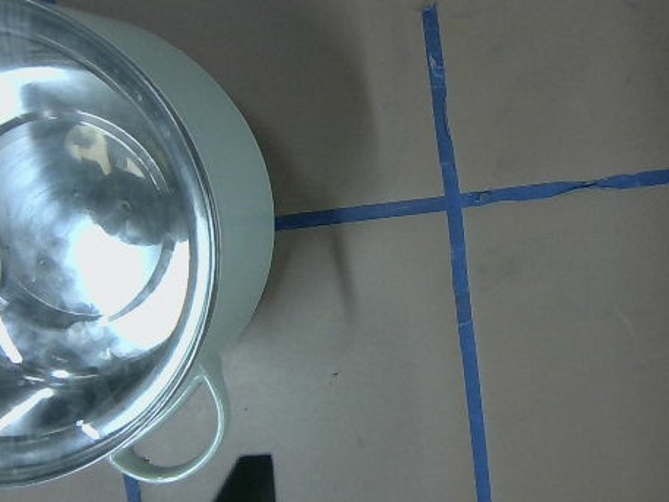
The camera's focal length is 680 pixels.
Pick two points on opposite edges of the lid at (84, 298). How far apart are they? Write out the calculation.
True size ≈ 21.6 cm
Edges: (84, 28), (84, 464)
Size in the image = 464 − 28 = 436 px
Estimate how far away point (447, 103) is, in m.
0.443
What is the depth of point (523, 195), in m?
0.452
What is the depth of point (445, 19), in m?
0.436
